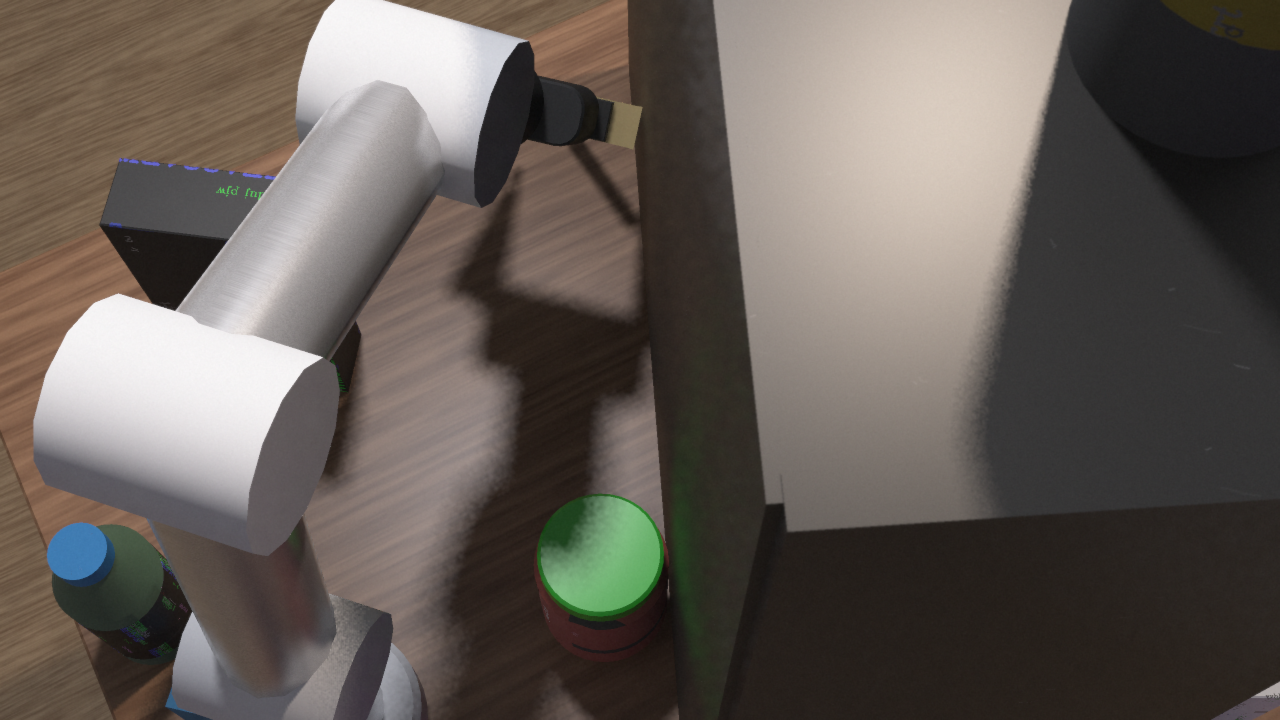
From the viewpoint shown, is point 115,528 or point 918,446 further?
point 115,528

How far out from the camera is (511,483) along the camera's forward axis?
3.112 feet

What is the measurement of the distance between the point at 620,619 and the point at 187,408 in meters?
0.36

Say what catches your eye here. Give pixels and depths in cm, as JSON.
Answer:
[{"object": "bottle", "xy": [119, 590], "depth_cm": 80.8}]

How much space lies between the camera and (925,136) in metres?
0.34

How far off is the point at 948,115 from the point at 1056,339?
2.22 inches

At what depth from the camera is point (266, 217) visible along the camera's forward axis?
23.01 inches

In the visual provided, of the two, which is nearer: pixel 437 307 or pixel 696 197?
pixel 696 197

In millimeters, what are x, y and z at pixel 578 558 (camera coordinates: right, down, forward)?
(-32, 105, 823)

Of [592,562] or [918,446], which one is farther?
[592,562]

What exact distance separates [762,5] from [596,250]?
66.2 cm

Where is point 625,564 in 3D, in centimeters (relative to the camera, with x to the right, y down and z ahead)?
(-0.8, 10.8, 82.1)

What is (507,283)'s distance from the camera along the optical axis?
1002 mm

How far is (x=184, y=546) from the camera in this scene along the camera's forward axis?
577 mm

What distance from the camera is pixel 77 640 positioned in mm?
1795

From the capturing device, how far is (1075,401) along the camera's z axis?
0.31 metres

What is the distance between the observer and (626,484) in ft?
3.11

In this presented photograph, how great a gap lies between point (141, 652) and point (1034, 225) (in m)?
0.68
